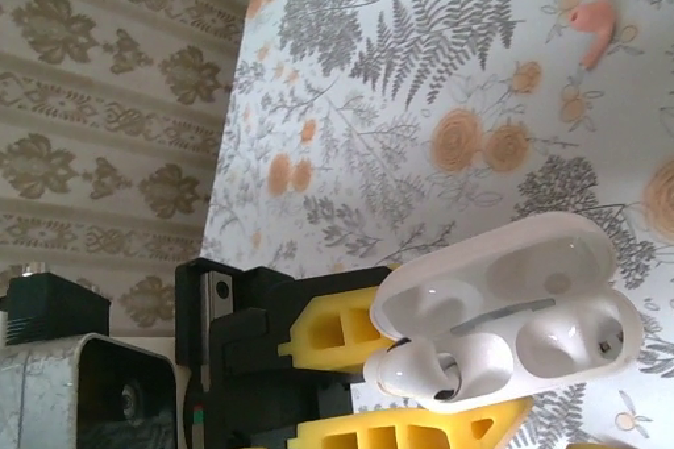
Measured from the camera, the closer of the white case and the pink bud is the white case.
